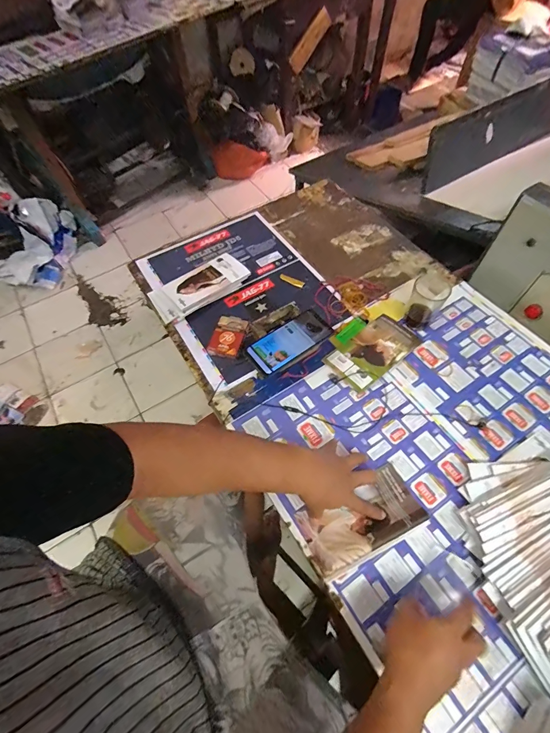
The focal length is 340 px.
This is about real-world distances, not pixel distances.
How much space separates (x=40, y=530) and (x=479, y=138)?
4.570 feet

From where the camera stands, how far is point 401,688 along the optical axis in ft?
1.123

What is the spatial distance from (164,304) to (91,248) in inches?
66.94

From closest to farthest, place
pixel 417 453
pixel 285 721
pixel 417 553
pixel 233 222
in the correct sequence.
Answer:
pixel 285 721, pixel 417 553, pixel 417 453, pixel 233 222

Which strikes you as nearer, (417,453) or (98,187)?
(417,453)

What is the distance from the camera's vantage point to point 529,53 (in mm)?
1361

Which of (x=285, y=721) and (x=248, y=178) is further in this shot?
(x=248, y=178)

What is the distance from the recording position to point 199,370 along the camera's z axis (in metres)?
0.662

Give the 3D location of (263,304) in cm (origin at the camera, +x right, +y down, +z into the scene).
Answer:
(-2.4, -13.6, 73.9)

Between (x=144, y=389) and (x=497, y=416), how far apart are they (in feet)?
4.284

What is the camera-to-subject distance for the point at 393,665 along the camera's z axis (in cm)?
35.6

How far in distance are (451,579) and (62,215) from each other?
234.7cm

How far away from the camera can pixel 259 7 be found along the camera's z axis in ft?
5.399

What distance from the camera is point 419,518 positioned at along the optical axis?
506 millimetres

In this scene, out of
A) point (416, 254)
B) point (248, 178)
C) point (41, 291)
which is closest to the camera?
point (416, 254)

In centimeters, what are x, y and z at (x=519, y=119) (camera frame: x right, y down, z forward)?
(78.0, -78.8, 108.8)

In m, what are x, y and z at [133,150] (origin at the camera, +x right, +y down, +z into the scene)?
(-0.918, -1.404, 2.213)

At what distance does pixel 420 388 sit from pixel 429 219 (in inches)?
27.96

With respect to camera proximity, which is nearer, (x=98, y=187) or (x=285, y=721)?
(x=285, y=721)

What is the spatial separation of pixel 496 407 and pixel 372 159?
1177 millimetres

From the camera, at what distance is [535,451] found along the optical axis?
550 mm

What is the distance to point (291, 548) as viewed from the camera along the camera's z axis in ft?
3.608

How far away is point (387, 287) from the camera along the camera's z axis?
75.1cm
